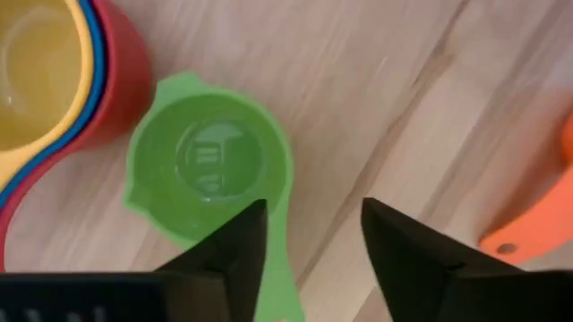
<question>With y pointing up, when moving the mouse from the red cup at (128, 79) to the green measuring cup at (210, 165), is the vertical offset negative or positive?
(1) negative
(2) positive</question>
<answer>(1)</answer>
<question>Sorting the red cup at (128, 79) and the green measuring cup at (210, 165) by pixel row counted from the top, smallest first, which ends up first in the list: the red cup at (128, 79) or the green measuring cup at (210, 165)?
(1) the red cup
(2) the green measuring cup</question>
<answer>(1)</answer>
